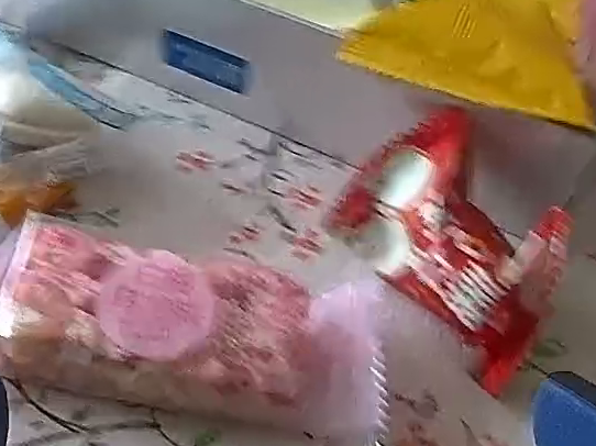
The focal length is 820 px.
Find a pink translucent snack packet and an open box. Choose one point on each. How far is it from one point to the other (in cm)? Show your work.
Pink translucent snack packet: pixel (167, 323), depth ≈ 18.1 cm
Open box: pixel (101, 4), depth ≈ 26.6 cm
Gap across the image ≈ 9.8 cm
Depth gap = 26.6 − 18.1 = 8.5 cm
Total distance = √(gap across the image² + depth gap²) = √(9.8² + 8.5²) = 13.0 cm
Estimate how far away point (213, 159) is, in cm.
25.6
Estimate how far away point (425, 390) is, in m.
0.207
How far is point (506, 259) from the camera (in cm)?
20.7
